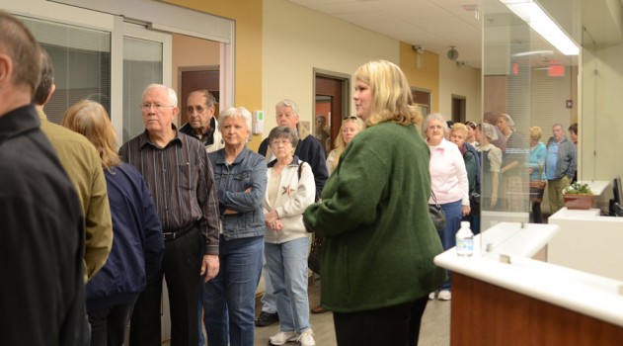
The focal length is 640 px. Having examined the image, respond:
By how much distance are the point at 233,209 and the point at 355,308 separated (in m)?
1.38

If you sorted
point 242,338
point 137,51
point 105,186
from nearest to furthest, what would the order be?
point 105,186, point 242,338, point 137,51

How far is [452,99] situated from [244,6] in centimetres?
695

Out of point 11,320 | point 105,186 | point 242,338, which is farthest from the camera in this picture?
point 242,338

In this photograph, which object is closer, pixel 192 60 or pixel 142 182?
pixel 142 182

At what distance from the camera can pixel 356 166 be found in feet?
7.03

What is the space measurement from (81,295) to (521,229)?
2.47 metres

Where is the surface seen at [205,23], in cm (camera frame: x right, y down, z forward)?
(-82, -116, 498)

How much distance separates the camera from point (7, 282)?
3.65 ft

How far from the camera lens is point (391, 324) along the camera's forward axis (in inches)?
87.4

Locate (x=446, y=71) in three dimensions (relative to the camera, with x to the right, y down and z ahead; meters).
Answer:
(2.37, -1.77, 11.23)

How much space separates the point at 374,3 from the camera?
660 cm

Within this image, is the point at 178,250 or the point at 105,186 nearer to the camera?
the point at 105,186

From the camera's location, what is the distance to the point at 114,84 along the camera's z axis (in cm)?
408

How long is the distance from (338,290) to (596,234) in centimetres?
294

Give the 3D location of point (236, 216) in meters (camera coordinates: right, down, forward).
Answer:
(-0.41, 0.23, 3.47)

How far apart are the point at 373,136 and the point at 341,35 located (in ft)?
17.9

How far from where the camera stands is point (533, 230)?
11.1 feet

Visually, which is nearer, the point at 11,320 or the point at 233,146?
the point at 11,320

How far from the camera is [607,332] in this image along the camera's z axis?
6.47ft

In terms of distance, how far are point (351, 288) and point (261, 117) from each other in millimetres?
3689

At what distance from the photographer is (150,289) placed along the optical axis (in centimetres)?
304

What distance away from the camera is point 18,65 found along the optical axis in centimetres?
118
